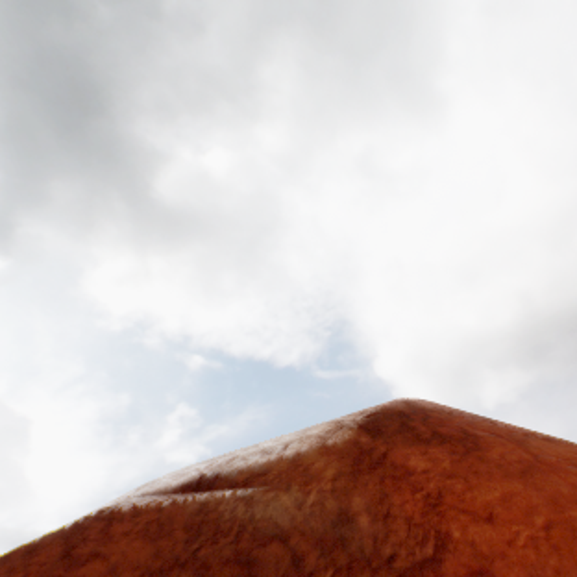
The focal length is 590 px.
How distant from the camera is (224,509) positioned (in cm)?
269

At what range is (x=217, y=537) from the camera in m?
2.59

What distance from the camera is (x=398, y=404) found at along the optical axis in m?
3.09

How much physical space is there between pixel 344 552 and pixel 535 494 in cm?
82

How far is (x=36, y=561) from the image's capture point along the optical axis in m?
2.96

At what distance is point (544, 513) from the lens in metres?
2.11

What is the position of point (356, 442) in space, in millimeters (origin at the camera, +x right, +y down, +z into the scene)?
(319, 730, 2674)

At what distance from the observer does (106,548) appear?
2.83 m

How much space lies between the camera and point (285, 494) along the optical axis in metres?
2.59

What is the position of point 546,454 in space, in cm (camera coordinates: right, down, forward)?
(121, 77, 252)

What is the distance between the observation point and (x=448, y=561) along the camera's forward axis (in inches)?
81.0

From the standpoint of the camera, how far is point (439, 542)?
2129 mm

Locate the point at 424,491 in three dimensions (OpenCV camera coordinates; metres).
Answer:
(0.58, 0.87, 2.35)

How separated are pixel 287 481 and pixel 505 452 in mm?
1024
